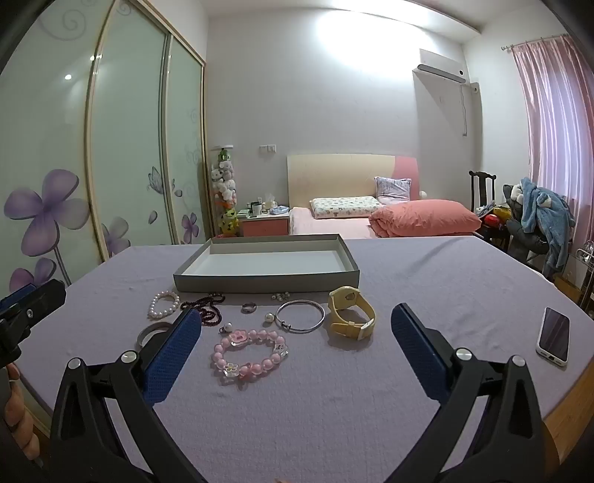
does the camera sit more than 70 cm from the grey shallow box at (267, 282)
Nope.
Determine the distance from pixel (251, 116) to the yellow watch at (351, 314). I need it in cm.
Looks like 239.0 cm.
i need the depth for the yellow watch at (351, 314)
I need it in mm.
Estimated at 308 mm.
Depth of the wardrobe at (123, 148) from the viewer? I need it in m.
Approximately 0.962 m.
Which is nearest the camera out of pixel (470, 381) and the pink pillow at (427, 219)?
I'd say pixel (470, 381).
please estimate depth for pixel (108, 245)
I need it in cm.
Close to 88.6 cm.
